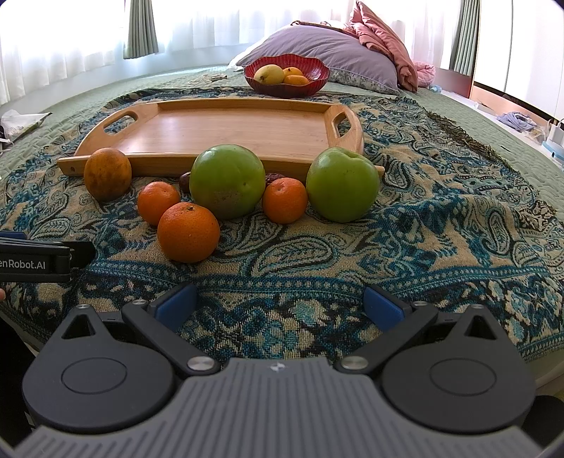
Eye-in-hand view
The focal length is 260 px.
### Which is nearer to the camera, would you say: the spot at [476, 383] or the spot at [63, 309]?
It's the spot at [476, 383].

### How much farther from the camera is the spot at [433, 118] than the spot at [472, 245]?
I'd say 342 mm.

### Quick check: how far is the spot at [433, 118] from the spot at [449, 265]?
They're about 522 mm apart.

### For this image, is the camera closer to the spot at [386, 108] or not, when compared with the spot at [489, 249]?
No

